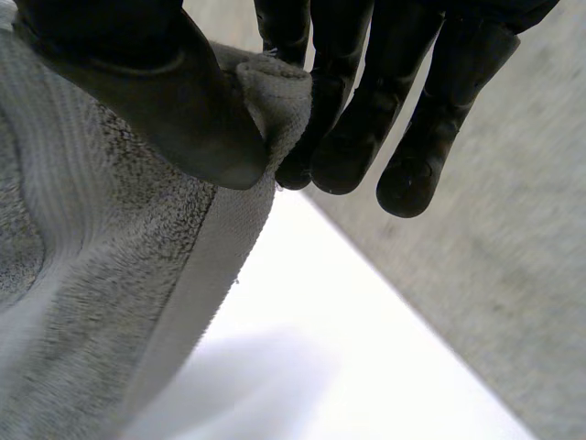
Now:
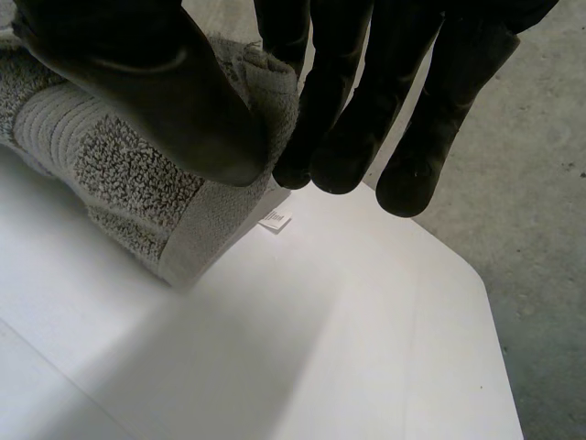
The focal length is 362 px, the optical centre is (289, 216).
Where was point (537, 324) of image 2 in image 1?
out of view
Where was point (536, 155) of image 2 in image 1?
out of view
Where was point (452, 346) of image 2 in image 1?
out of view
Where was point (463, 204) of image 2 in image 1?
[558, 396]
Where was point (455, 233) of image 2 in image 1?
[545, 424]
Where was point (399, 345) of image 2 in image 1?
out of view
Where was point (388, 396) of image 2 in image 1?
out of view
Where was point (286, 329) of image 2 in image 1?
out of view
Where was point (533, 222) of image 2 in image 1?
out of view
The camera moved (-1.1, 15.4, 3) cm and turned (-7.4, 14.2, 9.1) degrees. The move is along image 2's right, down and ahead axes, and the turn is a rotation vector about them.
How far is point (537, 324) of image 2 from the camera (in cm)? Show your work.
Same point in image 1: out of view, so can't triangulate
Estimated depth ~ 62.0 cm
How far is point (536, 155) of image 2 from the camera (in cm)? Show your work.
Same point in image 1: out of view, so can't triangulate
Estimated depth ~ 54.4 cm
